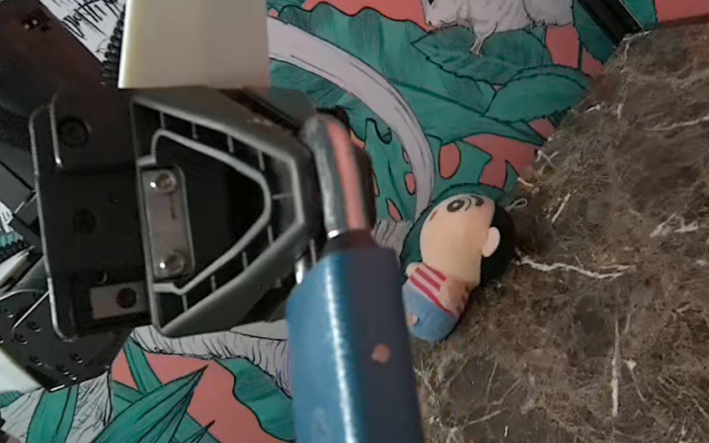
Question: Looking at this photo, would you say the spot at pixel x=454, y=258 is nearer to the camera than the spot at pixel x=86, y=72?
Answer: no

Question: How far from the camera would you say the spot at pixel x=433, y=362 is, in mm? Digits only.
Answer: 659

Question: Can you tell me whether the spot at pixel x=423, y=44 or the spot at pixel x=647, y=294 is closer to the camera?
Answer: spot at pixel x=647, y=294

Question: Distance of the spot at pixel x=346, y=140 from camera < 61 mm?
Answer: no

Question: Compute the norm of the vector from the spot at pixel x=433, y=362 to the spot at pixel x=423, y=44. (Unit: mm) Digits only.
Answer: 394

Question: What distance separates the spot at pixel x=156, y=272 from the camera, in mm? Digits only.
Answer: 157

